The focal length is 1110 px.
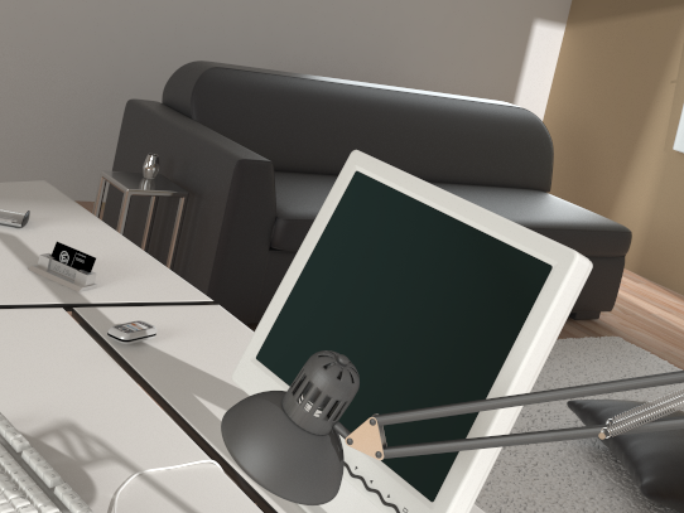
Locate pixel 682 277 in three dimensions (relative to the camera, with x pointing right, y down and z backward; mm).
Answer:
(1860, 115, -6125)

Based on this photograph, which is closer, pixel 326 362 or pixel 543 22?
pixel 326 362

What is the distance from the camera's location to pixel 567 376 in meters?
4.33

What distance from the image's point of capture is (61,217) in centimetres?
253

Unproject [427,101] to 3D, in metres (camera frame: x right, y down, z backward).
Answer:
(0.40, -0.72, -5.15)

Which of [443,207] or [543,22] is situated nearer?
[443,207]

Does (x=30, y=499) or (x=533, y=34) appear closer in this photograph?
(x=30, y=499)

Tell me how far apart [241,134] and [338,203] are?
2.86 metres

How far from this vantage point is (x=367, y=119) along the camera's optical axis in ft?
16.0

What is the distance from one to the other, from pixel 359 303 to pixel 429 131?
3609 mm

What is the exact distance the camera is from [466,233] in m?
1.46

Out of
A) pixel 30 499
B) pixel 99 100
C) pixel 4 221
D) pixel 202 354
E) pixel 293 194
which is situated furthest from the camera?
pixel 99 100

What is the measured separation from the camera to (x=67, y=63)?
5.01 metres

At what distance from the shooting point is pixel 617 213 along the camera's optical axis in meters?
6.47

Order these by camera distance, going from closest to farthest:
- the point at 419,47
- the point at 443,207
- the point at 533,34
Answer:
the point at 443,207 < the point at 419,47 < the point at 533,34

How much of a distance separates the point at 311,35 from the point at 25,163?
1591 mm

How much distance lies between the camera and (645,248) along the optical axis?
6314 millimetres

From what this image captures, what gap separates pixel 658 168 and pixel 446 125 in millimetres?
1690

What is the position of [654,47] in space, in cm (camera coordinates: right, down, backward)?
(179, -119, -623)

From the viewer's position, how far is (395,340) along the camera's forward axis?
1.48 meters

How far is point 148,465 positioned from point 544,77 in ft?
18.5

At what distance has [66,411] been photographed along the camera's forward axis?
164 centimetres

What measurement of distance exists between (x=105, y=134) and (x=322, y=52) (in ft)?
4.10
